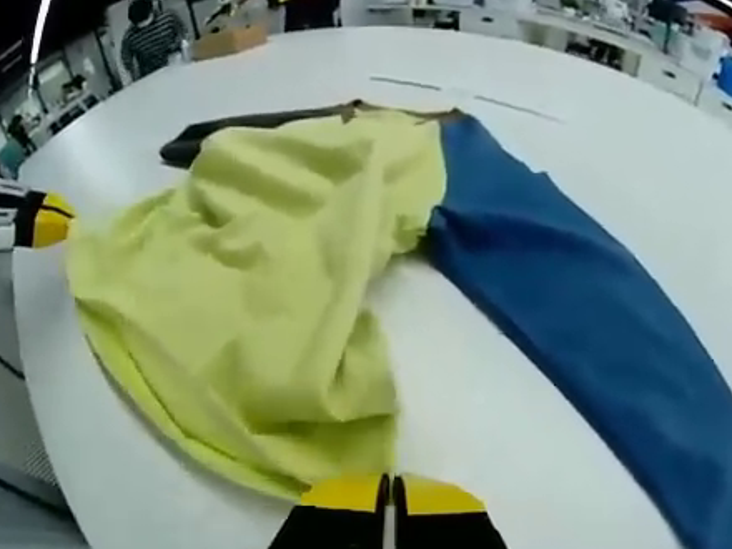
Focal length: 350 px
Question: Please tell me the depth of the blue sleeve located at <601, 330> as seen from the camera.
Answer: 16.1cm

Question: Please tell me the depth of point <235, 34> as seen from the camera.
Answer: 94.2cm

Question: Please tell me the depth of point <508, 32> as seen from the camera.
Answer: 171.6cm

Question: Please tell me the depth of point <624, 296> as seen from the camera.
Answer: 17.3cm

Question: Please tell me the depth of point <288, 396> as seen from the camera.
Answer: 13.1cm

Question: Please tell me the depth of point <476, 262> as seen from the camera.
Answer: 19.9cm

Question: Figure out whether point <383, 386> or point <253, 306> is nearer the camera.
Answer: Point <383, 386>

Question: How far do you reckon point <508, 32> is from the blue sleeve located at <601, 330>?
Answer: 234.1cm

